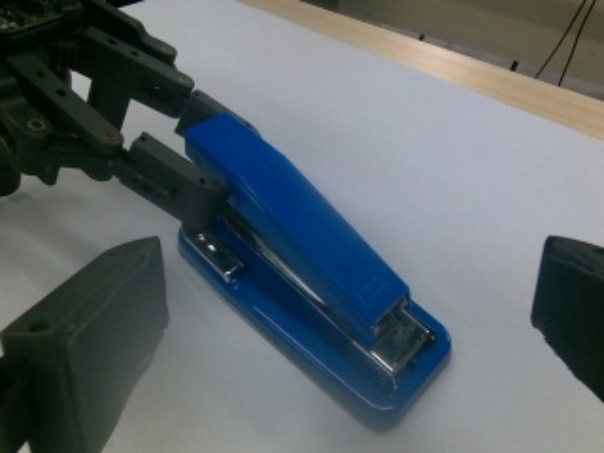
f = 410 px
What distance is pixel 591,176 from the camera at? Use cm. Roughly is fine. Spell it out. Twenty-four centimetres
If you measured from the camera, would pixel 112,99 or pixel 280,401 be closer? Pixel 280,401
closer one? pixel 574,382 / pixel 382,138 Pixel 574,382
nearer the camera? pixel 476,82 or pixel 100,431 Pixel 100,431
